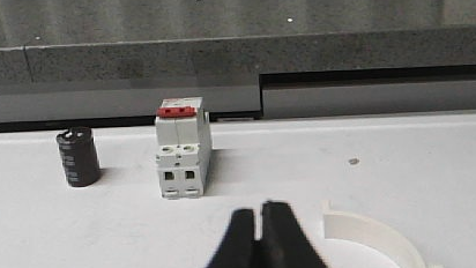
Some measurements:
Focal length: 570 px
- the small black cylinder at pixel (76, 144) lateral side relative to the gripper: left
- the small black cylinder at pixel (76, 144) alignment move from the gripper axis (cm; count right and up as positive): (-15.9, -14.1)
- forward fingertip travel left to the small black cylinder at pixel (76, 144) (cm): 34.2
